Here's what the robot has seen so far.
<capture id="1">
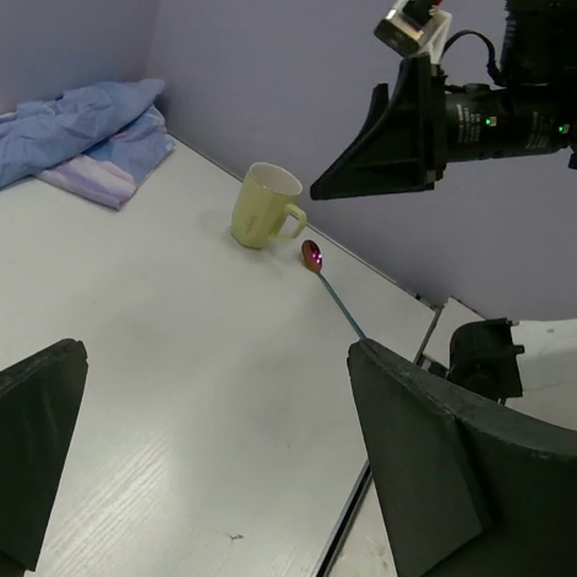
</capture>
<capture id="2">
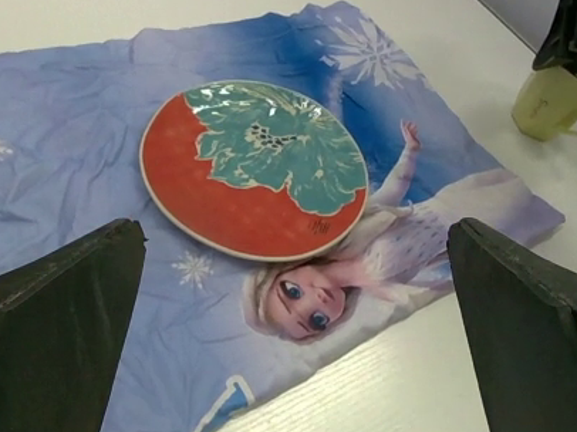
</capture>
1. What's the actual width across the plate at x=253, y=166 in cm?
I'd say 21.4 centimeters.
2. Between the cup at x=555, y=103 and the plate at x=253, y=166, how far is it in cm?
~37.2 centimeters
